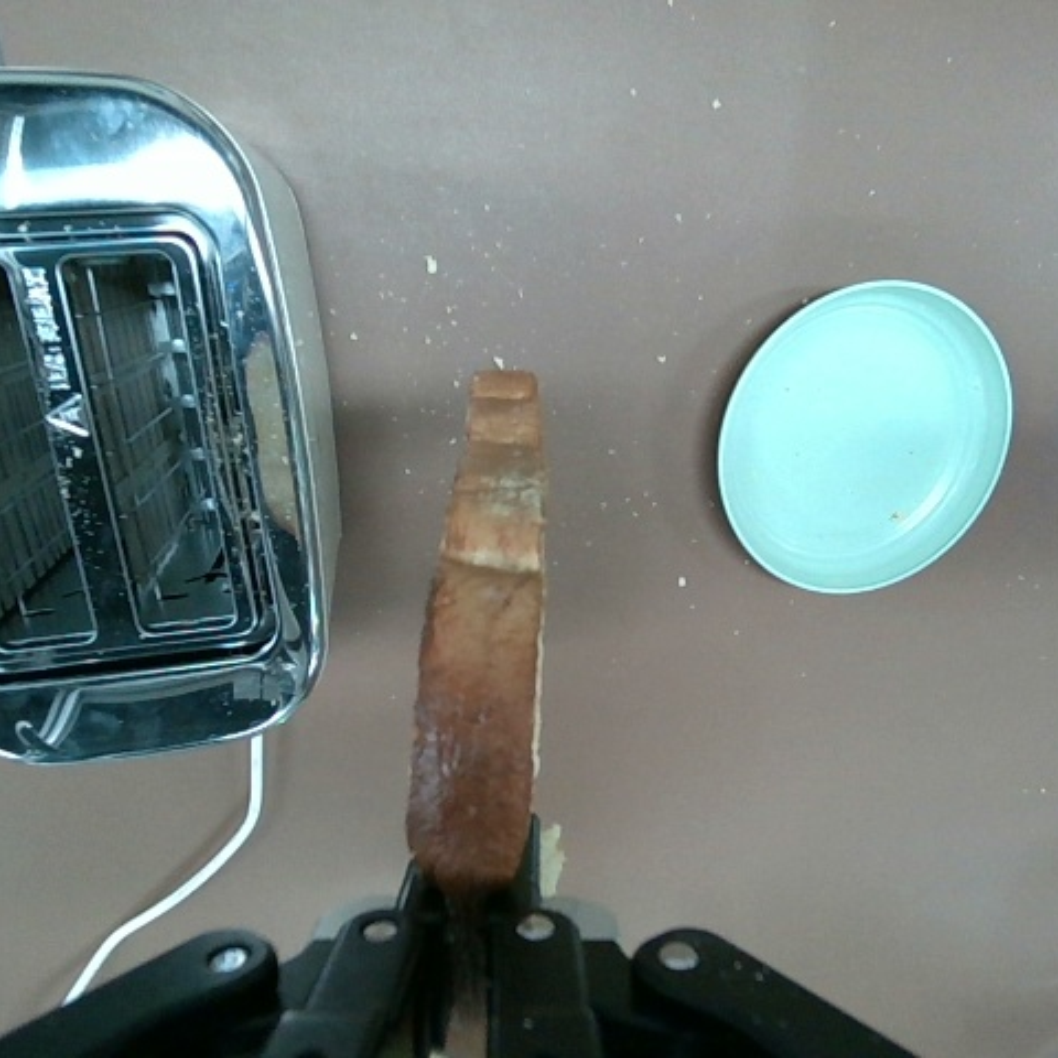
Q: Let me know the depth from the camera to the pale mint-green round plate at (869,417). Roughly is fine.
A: 54 centimeters
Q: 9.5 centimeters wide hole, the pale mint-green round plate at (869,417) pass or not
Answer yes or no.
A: no
